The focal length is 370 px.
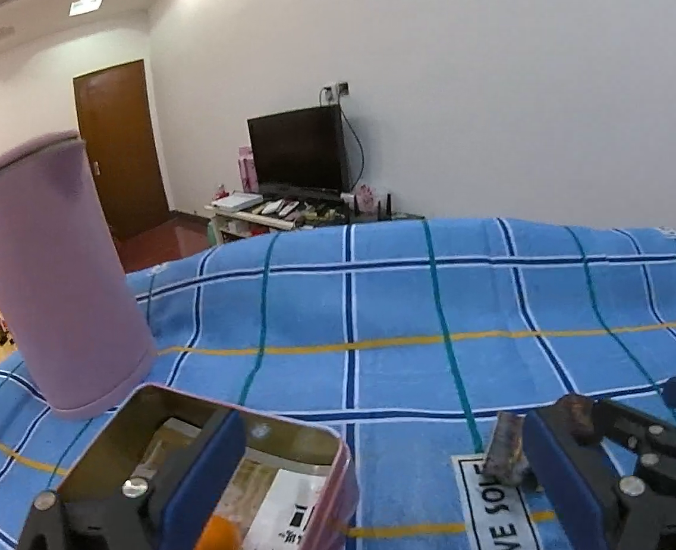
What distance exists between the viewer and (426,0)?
1160 millimetres

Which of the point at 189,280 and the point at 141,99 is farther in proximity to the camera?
the point at 141,99

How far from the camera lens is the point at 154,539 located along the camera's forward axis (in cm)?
5.6

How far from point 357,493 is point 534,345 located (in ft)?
0.596

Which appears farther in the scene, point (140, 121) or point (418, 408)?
point (140, 121)

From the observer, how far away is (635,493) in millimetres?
49

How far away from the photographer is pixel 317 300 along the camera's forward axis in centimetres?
31.8

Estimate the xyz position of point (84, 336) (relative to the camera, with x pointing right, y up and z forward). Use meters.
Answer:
(-0.209, -0.043, 0.241)

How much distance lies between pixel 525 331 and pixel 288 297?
0.683ft

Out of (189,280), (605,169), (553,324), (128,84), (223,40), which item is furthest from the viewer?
(128,84)

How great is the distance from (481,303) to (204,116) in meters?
3.103

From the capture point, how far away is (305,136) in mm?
1778

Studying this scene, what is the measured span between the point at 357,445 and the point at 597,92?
130.3 cm

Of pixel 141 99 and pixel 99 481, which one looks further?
pixel 141 99

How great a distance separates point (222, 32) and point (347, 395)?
287.1 centimetres

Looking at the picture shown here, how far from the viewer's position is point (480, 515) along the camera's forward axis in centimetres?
14.5

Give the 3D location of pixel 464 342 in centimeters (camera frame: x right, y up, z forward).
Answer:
(9.9, -5.3, 27.2)

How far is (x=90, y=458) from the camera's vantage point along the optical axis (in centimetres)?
16.0

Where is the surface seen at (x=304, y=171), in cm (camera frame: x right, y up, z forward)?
(-18.5, 55.0, 188.3)

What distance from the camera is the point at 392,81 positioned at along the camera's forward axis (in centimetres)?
145.4

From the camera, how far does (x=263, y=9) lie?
1813mm

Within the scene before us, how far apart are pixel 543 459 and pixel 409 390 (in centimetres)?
15.8

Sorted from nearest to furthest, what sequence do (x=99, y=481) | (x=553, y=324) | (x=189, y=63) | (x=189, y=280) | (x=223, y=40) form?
(x=99, y=481) < (x=553, y=324) < (x=189, y=280) < (x=223, y=40) < (x=189, y=63)
